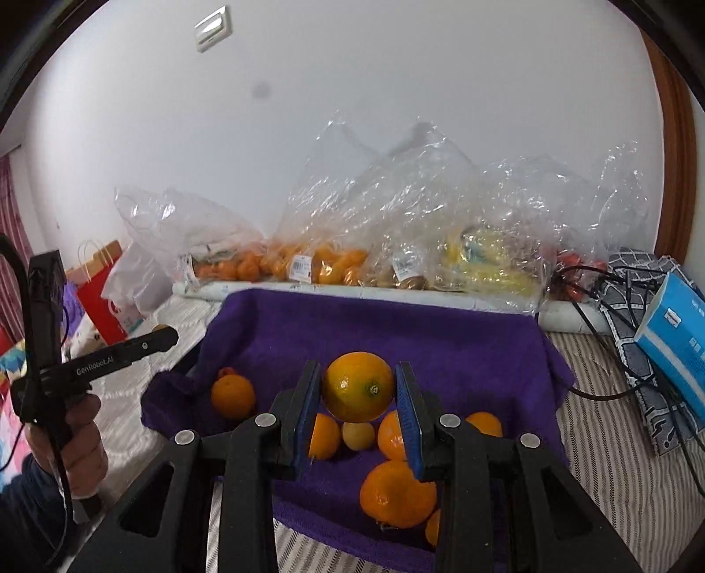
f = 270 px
**Say how far the point at x=373, y=212 is from the loose oranges seen at x=397, y=494. In millimeters, please.**
330 millimetres

**Would the point at x=292, y=525 be farther from the viewpoint than the point at x=254, y=389?**
no

**Which has the larger depth value, the point at x=373, y=212 or the orange seen at x=358, y=386?**
the point at x=373, y=212

